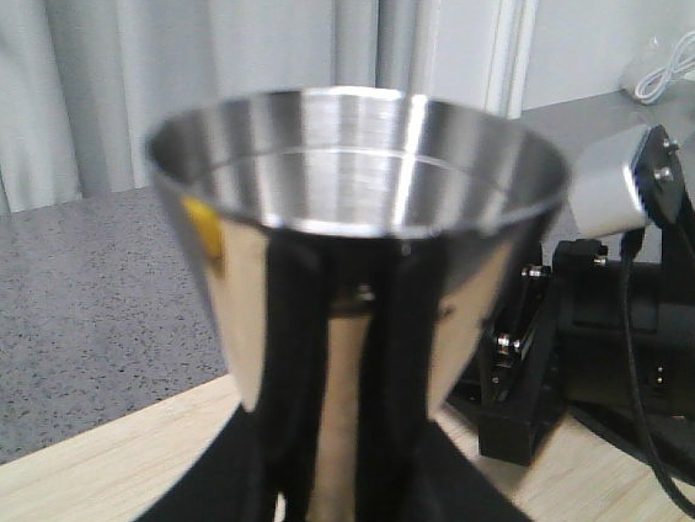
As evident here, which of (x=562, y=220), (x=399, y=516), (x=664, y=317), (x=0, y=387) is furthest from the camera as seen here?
(x=562, y=220)

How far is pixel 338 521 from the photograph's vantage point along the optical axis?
0.080 m

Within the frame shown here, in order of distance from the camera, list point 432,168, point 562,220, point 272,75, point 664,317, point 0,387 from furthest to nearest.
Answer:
point 272,75 → point 562,220 → point 0,387 → point 664,317 → point 432,168

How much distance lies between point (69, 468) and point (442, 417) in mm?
160

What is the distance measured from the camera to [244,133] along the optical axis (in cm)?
9.8

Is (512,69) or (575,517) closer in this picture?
(575,517)

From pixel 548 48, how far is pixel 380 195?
871 mm

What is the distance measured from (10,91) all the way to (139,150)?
0.116 m

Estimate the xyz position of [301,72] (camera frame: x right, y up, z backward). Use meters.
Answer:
(-0.049, 0.205, -0.652)

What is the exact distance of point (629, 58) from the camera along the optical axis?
101.4 cm

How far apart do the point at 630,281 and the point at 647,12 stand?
0.931 m

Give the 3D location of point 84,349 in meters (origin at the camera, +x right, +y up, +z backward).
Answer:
(-0.153, -0.051, -0.352)

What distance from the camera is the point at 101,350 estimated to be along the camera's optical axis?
351 millimetres

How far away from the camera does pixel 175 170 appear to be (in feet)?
0.266

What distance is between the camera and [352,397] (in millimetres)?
66

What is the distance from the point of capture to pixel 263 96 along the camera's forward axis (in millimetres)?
99

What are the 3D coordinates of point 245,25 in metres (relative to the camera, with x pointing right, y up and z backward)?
(-0.103, 0.238, -0.609)

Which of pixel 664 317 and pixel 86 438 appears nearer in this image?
pixel 664 317

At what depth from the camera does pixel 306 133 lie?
10.6 centimetres

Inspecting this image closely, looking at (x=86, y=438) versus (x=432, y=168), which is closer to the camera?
(x=432, y=168)

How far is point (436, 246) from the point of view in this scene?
5.4 cm

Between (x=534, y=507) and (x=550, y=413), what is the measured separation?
0.037 meters

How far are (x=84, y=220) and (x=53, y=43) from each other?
149mm
